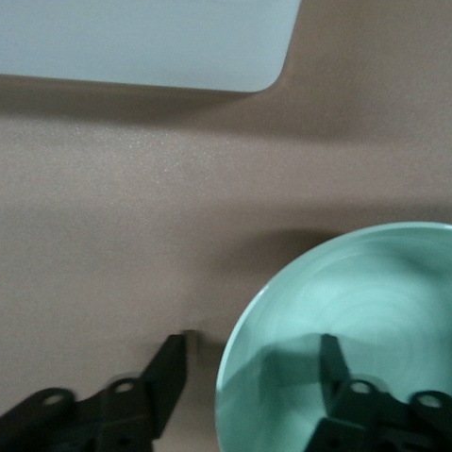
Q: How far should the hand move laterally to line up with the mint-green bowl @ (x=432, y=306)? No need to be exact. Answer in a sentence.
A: Measured sideways from the fingers, the position of the mint-green bowl @ (x=432, y=306) is 8 centimeters to the right.
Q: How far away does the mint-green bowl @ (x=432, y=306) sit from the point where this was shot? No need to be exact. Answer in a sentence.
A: Seen from the camera, the mint-green bowl @ (x=432, y=306) lies at a depth of 15 centimeters.
